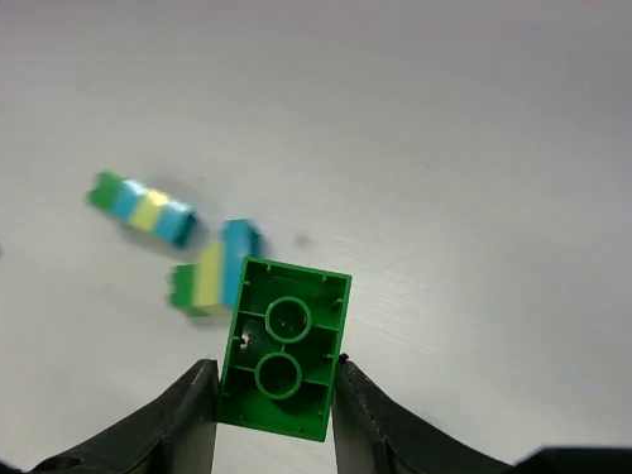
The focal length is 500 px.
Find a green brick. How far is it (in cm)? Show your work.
Location: (285, 338)
Edges: (269, 430), (298, 267)
Apparent size = sqrt((298 - 269)^2 + (430 - 267)^2) = 166 px
Physical size: about 4.7 cm
Distance = focal length * physical size / apparent size = 500 * 4.7 / 166 = 14.2 cm
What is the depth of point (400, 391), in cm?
32.5
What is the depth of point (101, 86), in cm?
47.8
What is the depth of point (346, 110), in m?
0.39
